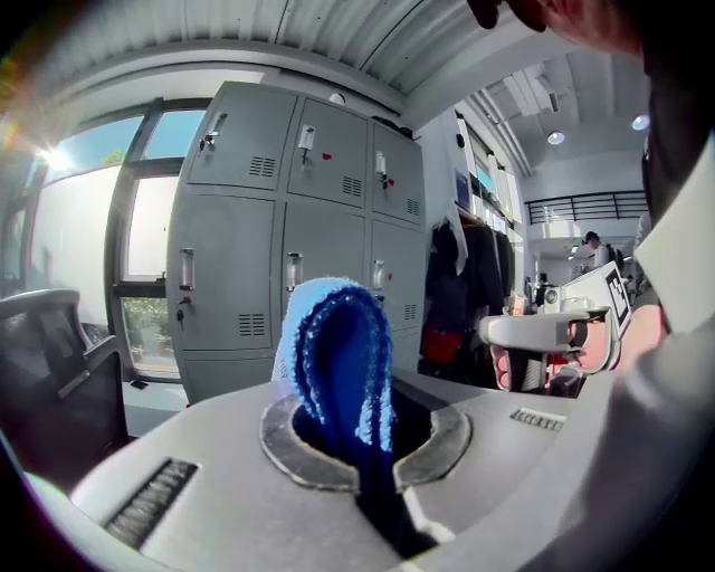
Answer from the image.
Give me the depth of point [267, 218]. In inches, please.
16.4

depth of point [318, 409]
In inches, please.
2.6

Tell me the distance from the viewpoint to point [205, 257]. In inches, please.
13.6

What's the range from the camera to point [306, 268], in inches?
18.9

